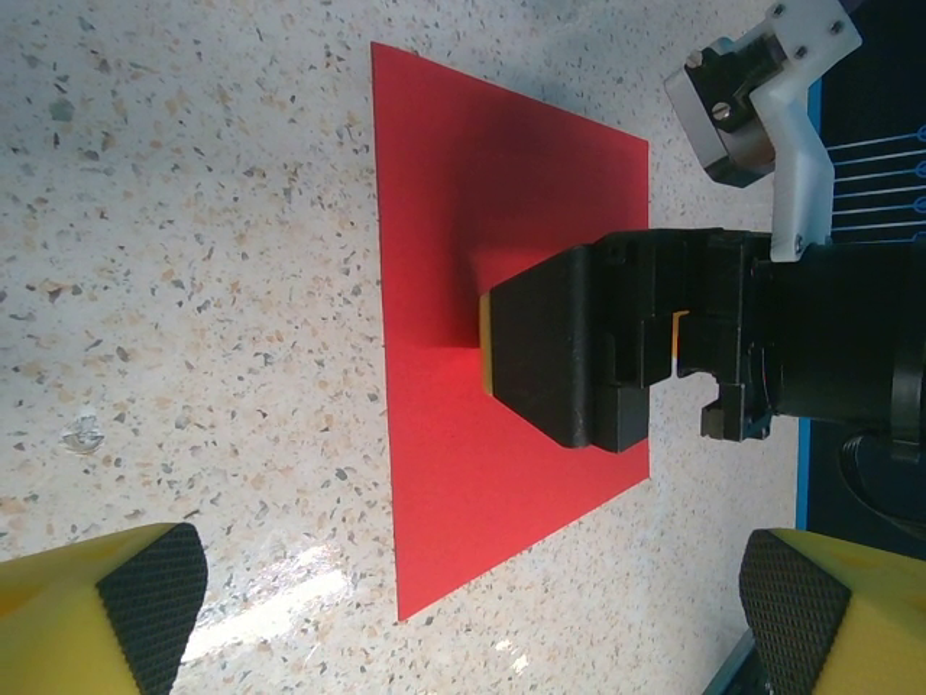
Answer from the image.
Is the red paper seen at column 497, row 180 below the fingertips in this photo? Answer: no
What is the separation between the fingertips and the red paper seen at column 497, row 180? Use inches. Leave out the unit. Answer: 6.6
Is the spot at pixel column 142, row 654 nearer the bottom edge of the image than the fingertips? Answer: yes
